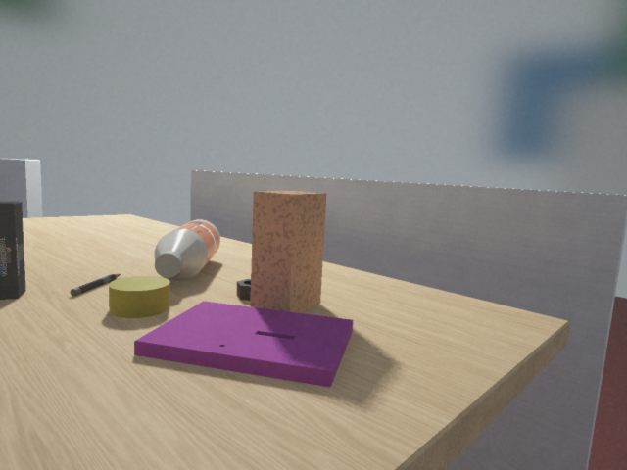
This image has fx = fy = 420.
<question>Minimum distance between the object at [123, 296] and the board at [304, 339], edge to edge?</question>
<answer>3cm.</answer>
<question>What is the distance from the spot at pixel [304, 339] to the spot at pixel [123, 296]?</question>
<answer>19cm.</answer>
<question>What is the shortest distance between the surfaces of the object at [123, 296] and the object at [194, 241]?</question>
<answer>3cm.</answer>
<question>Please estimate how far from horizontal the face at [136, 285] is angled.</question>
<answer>0 deg.</answer>
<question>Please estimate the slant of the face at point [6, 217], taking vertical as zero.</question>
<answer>0 deg.</answer>
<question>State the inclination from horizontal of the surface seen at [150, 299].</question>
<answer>90 deg.</answer>
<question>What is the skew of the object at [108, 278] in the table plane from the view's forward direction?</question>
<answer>7 deg.</answer>
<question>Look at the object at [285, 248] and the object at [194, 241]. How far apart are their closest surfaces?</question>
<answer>11cm.</answer>
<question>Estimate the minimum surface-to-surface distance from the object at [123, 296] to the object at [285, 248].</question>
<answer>8cm.</answer>
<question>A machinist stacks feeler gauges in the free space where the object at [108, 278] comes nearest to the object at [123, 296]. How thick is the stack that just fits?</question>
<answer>6cm.</answer>
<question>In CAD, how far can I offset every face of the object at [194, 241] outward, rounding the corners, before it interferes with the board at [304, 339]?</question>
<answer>8cm.</answer>
